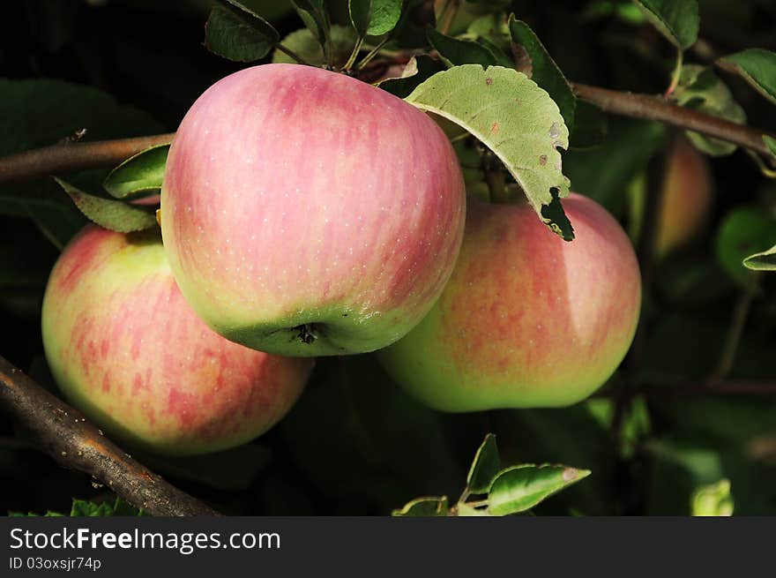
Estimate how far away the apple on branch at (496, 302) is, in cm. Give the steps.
Endpoints: (381, 352), (627, 352)
Actual span ≈ 6.1 cm
Span in pixels = 627 - 381 = 246 px
Focal length ≈ 4860 px
Distance from the camera = focal length * actual span / span in pixels = 4860 * 6.1 / 246 = 120.5 cm
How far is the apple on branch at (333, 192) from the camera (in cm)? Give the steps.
Endpoints: (161, 205), (467, 205)
Actual span ≈ 7.2 cm
Span in pixels = 467 - 161 = 306 px
Distance from the camera = focal length * actual span / span in pixels = 4860 * 7.2 / 306 = 114.4 cm
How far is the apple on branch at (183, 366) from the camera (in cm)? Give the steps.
Endpoints: (59, 256), (271, 428)
Actual span ≈ 6.7 cm
Span in pixels = sqrt((271 - 59)^2 + (428 - 256)^2) = 273 px
Distance from the camera = focal length * actual span / span in pixels = 4860 * 6.7 / 273 = 119.3 cm
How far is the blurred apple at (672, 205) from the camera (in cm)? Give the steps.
Endpoints: (708, 162), (638, 238)
Actual span ≈ 3.7 cm
Span in pixels = sqrt((708 - 638)^2 + (238 - 162)^2) = 103 px
Distance from the camera = focal length * actual span / span in pixels = 4860 * 3.7 / 103 = 174.6 cm
